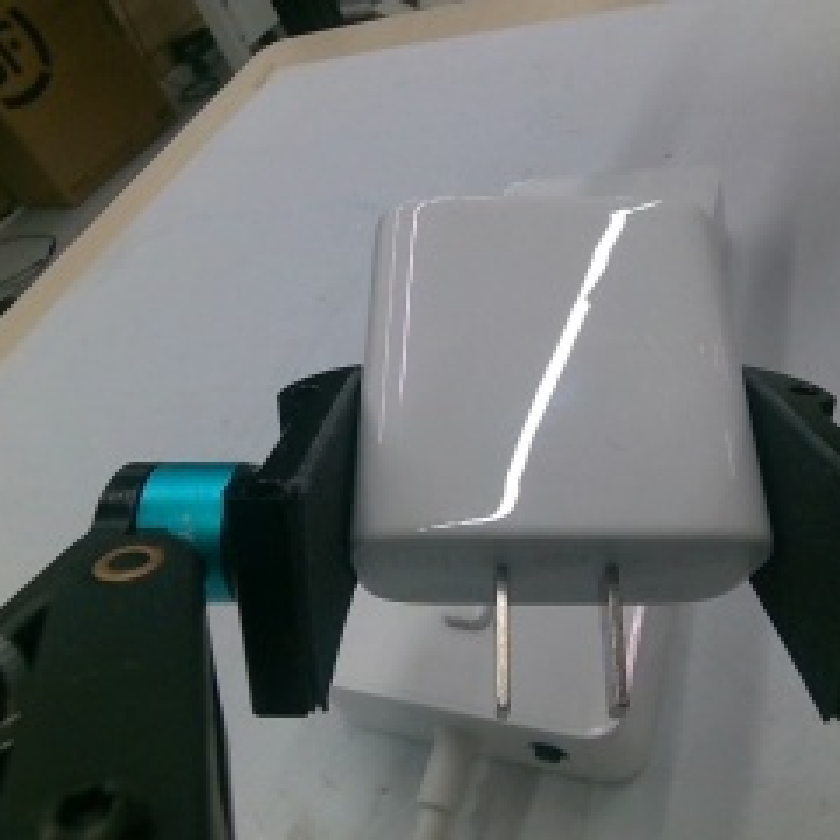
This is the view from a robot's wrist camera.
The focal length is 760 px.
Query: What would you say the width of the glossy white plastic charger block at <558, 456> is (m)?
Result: About 0.046 meters.
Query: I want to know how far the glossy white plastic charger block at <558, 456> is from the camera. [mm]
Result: Its depth is about 87 millimeters.
